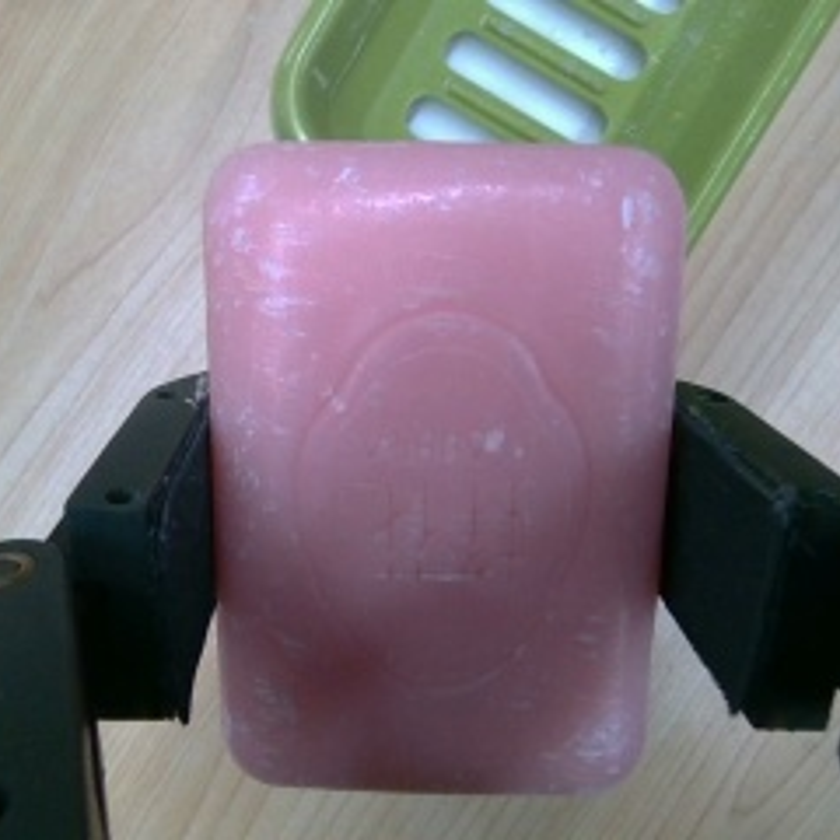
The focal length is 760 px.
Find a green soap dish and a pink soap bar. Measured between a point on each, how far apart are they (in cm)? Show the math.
Green soap dish: pixel (659, 78), depth ≈ 16.9 cm
Pink soap bar: pixel (442, 278), depth ≈ 7.2 cm
Difference in the image plane ≈ 8.7 cm
Depth difference = 16.9 - 7.2 = 9.7 cm
Total distance = √(difference in the image plane² + depth difference²) = √(8.7² + 9.7²) = 13.0 cm
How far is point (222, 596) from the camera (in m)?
0.080
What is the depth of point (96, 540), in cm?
6.7
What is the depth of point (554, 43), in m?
0.177
